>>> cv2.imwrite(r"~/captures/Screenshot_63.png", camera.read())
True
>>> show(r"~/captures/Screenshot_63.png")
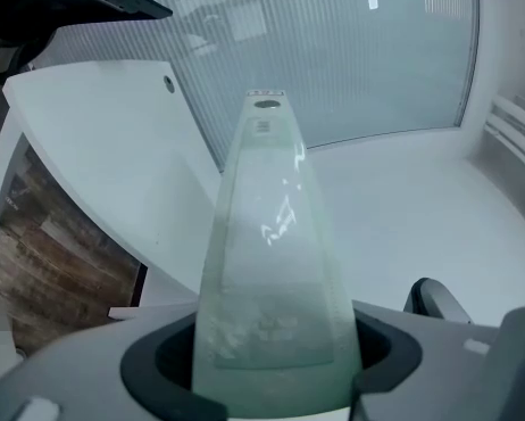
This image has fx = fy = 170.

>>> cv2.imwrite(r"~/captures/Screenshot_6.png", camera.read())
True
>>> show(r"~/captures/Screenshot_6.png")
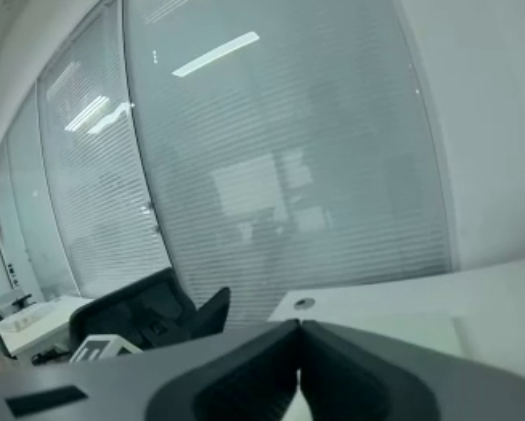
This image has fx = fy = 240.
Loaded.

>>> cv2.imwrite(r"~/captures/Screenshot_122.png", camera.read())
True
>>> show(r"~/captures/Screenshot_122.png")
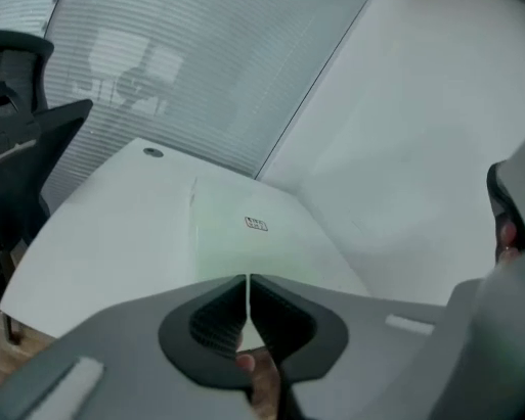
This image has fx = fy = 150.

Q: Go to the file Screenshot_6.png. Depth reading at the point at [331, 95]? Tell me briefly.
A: Roughly 0.626 m from the viewpoint.
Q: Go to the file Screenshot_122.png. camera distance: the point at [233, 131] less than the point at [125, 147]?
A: No.
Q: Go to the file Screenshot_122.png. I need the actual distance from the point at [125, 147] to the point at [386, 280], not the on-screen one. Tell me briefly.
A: That's roughly 0.940 m.
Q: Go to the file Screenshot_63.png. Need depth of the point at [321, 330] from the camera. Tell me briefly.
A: The camera is 0.065 m from the point at [321, 330].
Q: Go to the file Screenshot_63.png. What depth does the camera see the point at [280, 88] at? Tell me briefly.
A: Depth: 0.601 m.
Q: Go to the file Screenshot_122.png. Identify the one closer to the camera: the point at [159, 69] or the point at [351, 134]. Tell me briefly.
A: That's the point at [159, 69].
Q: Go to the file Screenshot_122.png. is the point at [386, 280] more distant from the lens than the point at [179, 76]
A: Yes.
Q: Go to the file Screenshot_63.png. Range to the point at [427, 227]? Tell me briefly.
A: Approximately 0.609 m.
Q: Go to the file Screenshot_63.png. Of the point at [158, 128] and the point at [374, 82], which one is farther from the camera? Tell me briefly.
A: Probably the point at [374, 82].
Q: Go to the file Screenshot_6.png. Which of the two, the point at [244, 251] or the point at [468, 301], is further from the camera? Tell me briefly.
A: The point at [244, 251].
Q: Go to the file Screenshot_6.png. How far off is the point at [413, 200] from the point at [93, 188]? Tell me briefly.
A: Looks like 1.423 m.
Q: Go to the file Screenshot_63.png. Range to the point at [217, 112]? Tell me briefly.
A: 0.655 m.
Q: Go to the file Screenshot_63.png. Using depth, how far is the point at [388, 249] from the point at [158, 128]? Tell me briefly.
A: I get 0.925 m.
